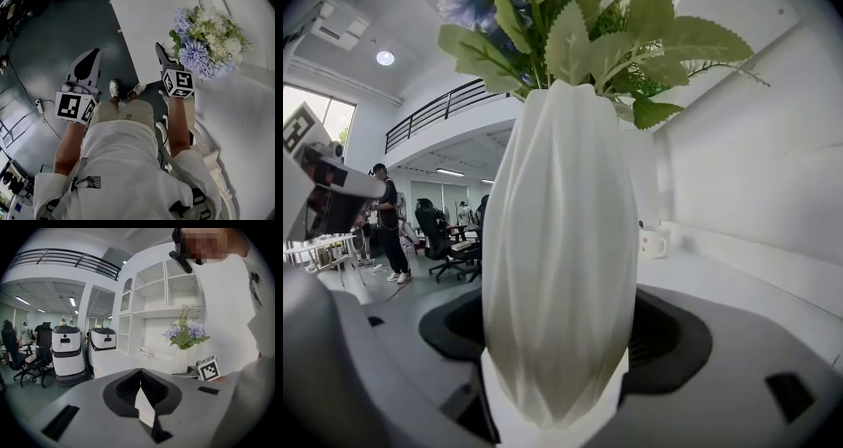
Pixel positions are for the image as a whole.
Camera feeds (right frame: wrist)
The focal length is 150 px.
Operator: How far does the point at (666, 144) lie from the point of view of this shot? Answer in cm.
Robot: Depth: 59.9cm.
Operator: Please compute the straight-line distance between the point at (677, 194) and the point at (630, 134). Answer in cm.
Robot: ~34.5cm
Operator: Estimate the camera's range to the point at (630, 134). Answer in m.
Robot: The point at (630, 134) sits about 0.559m away.
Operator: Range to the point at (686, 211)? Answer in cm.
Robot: The depth is 52.4cm.
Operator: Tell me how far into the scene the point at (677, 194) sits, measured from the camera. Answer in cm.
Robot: Close to 57.8cm.
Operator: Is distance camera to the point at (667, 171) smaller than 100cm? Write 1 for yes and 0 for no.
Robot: 1
